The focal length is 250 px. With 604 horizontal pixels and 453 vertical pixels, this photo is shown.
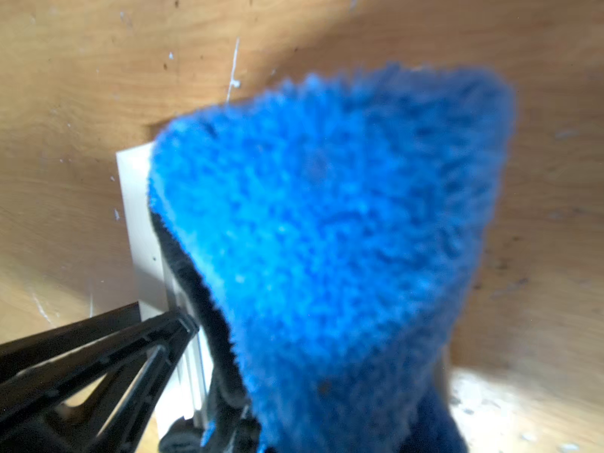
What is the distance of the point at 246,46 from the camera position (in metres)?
0.112

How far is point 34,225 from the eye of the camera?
203mm

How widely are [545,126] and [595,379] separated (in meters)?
0.077

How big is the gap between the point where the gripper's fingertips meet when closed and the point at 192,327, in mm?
63

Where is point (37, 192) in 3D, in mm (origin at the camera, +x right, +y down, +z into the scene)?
(-194, -23, 195)

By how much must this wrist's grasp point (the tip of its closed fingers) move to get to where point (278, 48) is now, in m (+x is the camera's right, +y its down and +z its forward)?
(-0.014, -0.120, 0.011)

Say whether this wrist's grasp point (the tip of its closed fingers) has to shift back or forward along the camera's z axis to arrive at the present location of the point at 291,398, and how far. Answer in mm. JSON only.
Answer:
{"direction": "back", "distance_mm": 41}

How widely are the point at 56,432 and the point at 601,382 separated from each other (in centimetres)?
18.5

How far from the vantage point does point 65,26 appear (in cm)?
15.9

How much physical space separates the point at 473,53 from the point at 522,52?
1.3 centimetres

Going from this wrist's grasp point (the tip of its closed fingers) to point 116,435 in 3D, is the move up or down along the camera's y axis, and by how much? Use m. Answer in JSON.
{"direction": "down", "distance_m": 0.025}

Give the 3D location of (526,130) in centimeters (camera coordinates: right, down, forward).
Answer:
(7.1, -2.8, 7.7)

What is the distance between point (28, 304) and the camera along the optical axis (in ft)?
0.740

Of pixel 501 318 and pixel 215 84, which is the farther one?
pixel 215 84

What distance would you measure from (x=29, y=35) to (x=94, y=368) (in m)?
0.209

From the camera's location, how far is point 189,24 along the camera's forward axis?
12.3 cm

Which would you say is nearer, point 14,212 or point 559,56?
point 559,56

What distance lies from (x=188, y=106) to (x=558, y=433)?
19.5 cm

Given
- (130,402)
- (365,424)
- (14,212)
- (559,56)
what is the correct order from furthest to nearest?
(14,212) → (130,402) → (559,56) → (365,424)

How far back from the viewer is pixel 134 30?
0.138 metres

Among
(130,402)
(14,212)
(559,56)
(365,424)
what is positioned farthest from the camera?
(14,212)

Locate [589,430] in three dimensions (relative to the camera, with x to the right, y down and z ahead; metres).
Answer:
(0.095, 0.063, 0.079)

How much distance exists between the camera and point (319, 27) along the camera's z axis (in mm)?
99

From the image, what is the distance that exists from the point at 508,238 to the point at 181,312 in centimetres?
13.8

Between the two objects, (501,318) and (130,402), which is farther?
(130,402)

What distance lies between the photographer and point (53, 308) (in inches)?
8.25

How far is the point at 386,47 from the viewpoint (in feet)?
0.296
